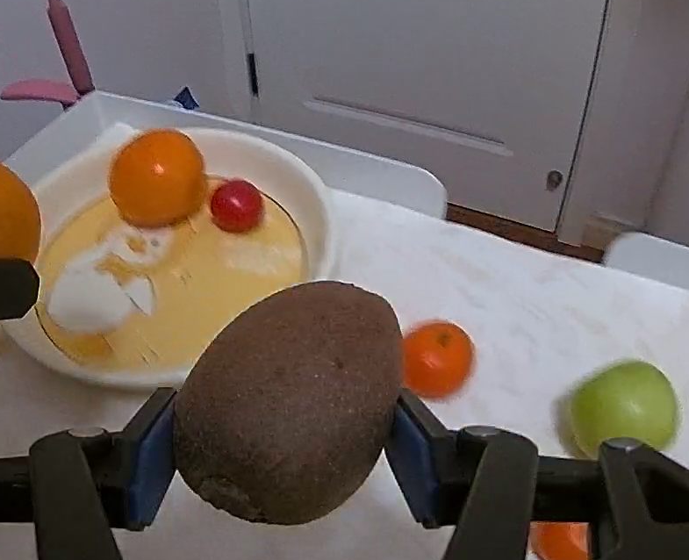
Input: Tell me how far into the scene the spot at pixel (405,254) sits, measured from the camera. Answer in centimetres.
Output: It's roughly 38.7 centimetres from the lens.
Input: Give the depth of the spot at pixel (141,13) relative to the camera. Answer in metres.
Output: Looks like 1.140 metres.
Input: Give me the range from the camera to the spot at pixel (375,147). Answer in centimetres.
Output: 151.5 centimetres from the camera.
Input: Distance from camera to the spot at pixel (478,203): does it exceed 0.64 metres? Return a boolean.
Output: true
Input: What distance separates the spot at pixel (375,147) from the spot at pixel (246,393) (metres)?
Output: 1.443 metres
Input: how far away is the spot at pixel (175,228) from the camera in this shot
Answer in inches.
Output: Its depth is about 15.6 inches.
